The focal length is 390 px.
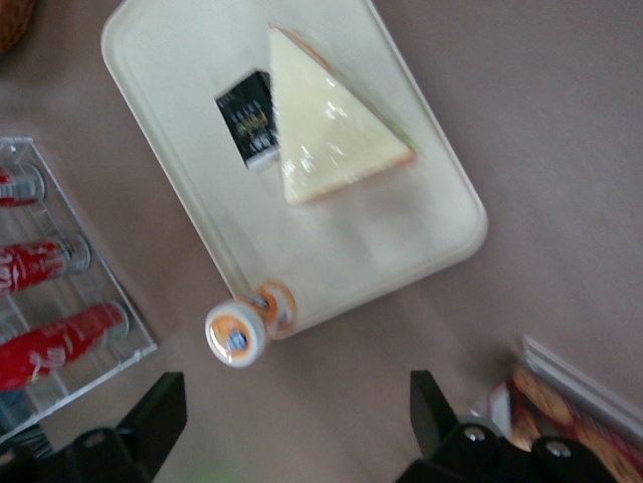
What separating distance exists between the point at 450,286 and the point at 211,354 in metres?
0.292

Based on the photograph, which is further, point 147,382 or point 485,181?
point 147,382

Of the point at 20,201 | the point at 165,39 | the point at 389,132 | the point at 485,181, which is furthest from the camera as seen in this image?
the point at 20,201

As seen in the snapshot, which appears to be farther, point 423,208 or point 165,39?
point 165,39

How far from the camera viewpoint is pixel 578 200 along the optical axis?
0.982ft

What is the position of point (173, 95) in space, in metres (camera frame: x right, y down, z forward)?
(-0.162, -0.156, 0.409)

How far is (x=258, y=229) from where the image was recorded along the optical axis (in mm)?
404

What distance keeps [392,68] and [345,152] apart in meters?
0.094

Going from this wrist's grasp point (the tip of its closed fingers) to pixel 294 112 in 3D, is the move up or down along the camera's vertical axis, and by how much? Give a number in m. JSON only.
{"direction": "up", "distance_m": 0.153}

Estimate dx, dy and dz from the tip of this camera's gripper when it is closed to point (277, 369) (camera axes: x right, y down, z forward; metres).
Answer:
(-0.044, 0.090, 0.280)

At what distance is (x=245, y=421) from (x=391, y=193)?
327mm

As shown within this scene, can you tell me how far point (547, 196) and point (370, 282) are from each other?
6.51 inches

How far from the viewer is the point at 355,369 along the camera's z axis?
1.310ft

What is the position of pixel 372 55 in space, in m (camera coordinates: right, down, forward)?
(0.040, -0.159, 0.329)

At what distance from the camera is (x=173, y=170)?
0.423 meters

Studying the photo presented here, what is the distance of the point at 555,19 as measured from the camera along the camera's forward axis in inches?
11.07

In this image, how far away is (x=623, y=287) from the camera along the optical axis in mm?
300

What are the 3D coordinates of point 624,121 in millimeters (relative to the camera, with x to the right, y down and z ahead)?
(217, -88, 279)

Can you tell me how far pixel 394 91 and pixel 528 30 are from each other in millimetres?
107

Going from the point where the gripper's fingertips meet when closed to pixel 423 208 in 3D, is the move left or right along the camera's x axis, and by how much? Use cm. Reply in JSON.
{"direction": "right", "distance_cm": 9.5}

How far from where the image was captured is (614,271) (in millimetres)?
300

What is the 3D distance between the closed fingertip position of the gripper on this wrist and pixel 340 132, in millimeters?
193

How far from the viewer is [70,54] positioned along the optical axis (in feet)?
1.472

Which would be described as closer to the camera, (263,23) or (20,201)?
(263,23)

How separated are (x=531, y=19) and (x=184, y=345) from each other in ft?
1.580

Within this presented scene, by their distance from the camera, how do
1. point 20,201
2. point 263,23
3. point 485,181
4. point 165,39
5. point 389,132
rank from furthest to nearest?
point 20,201 > point 165,39 > point 263,23 > point 485,181 > point 389,132

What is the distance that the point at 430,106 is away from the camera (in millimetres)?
323
